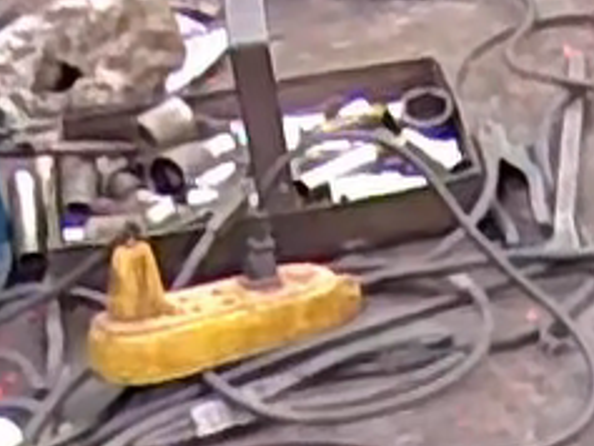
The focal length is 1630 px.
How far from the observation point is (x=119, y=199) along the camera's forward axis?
1237 millimetres

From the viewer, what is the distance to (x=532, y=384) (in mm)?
1007

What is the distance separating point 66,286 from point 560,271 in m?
0.34

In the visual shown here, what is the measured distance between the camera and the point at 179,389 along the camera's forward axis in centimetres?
103.2

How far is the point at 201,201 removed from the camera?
1209 mm

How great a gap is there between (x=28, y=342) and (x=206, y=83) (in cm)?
31.7

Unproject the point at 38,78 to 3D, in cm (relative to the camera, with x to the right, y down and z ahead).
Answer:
(-22.0, -12.4, 144.6)

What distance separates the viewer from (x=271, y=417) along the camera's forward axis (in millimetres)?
1013

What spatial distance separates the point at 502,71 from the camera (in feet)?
4.33

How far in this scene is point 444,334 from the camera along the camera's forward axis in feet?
3.44

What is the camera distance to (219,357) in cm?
104.6

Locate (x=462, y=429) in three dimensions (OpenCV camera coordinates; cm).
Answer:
(9.9, 12.4, 97.1)

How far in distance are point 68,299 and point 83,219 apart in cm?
7.9

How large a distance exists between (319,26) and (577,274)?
19.12 inches

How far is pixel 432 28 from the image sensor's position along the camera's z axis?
142.5cm

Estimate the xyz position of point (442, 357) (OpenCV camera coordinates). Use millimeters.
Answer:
(92, 85, 1031)
